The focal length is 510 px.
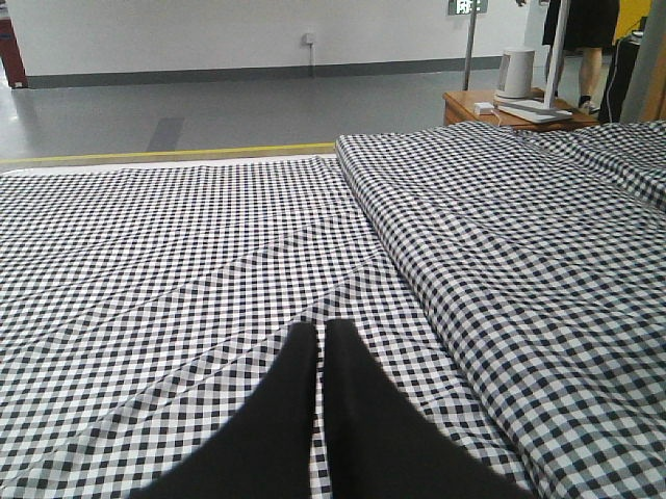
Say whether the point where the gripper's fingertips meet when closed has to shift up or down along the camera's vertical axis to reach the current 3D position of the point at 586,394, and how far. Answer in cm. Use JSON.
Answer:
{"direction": "down", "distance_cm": 15.3}

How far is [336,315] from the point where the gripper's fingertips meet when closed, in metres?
0.738

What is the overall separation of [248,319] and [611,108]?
2.129 meters

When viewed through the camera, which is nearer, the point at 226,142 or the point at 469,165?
the point at 469,165

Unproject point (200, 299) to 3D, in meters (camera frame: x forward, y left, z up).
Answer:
(0.891, 0.211, -0.125)

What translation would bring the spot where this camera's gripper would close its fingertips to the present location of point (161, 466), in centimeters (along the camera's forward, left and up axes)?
(48.1, 18.6, -24.6)

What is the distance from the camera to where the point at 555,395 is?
1.899ft

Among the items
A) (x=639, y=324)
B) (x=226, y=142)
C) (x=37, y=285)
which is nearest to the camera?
(x=639, y=324)

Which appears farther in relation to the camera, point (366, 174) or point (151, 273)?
point (366, 174)

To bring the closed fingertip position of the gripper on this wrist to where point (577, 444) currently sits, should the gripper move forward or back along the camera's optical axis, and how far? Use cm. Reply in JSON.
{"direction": "forward", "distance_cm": 40.6}

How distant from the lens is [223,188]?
1319mm

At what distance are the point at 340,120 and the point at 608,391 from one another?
3178 mm

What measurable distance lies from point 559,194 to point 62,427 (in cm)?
93.3

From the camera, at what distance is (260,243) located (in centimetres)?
105.4

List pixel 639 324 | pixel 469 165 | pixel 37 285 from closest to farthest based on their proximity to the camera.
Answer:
1. pixel 639 324
2. pixel 37 285
3. pixel 469 165

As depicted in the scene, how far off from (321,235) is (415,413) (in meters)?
0.999

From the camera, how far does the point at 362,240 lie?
105.0 centimetres

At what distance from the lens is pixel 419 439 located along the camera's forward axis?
72 millimetres

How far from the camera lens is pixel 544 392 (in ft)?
1.924

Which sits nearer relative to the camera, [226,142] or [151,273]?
[151,273]

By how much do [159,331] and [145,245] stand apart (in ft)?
0.973

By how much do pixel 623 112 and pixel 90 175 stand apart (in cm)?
193.7

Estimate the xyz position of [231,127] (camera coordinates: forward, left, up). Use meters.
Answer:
(3.501, 0.617, 0.684)

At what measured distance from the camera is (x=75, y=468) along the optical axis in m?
0.597

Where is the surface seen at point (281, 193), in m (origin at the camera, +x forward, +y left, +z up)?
(1.276, 0.101, 0.084)

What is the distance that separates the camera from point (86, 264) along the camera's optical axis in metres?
1.002

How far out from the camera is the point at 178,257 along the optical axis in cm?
101.6
